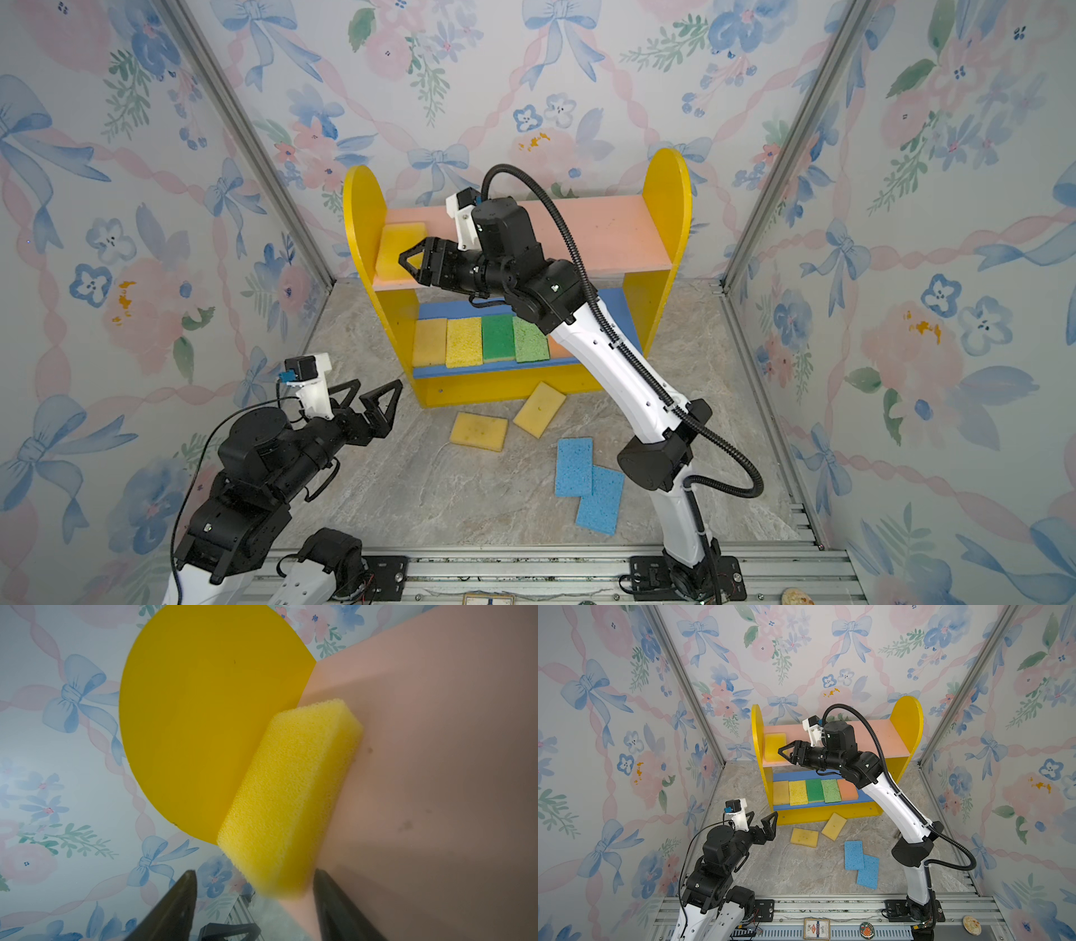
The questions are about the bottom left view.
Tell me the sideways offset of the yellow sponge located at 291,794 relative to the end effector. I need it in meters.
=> right by 0.023
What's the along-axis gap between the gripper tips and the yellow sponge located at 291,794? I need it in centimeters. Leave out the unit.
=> 3.4
